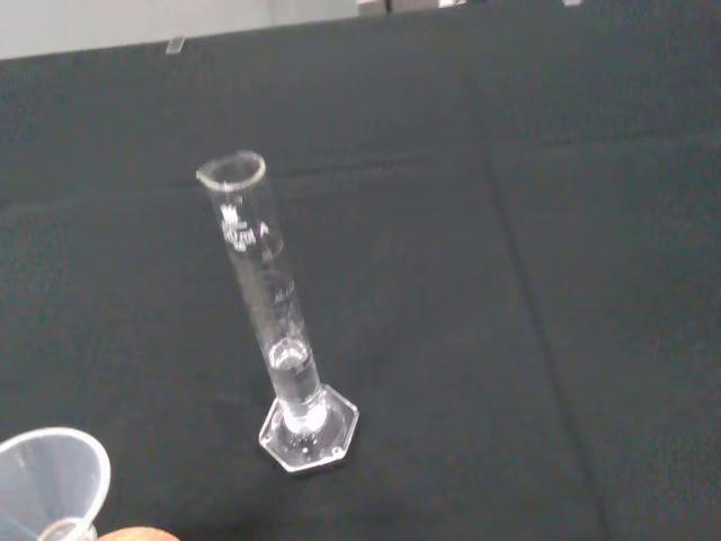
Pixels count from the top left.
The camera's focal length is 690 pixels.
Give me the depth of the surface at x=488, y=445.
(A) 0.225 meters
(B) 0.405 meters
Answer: B
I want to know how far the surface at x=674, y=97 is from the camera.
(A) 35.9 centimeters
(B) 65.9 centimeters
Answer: B
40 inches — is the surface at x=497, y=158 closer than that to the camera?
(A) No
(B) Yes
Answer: B
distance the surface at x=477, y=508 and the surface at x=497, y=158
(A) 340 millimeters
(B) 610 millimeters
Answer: A
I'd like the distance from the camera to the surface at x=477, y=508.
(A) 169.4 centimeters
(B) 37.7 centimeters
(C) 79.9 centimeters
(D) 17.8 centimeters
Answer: B
